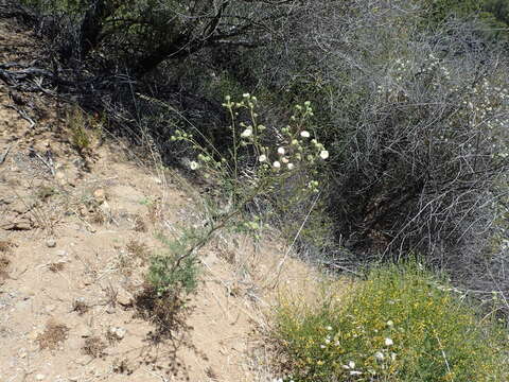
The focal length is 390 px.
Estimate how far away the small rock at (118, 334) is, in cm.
221.5
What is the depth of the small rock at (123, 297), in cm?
238.9
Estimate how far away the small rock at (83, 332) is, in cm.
215.8
